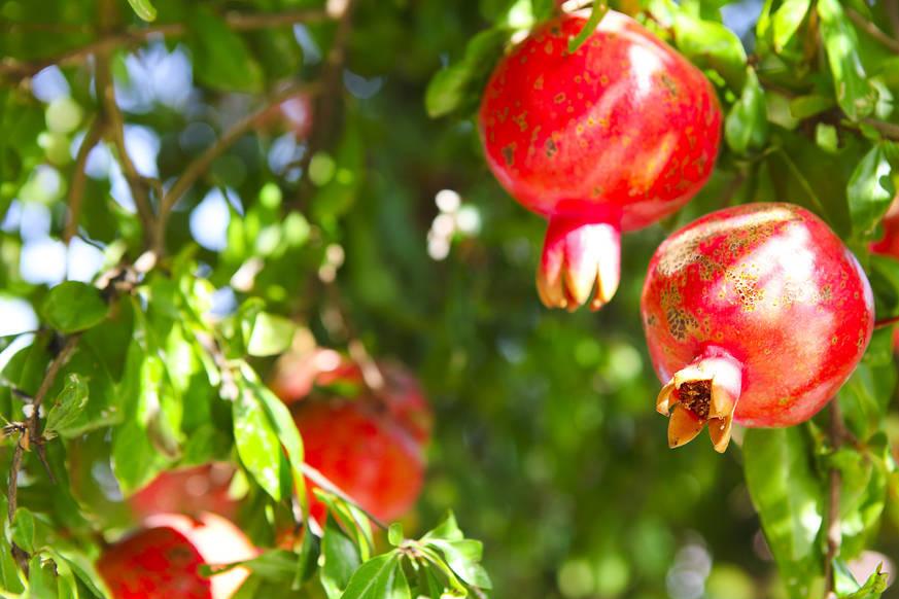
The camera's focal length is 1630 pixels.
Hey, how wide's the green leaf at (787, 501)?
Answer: 2.3 centimetres
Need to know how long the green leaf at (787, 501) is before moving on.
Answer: 6.0 centimetres
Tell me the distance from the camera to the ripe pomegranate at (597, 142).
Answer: 55.5 centimetres
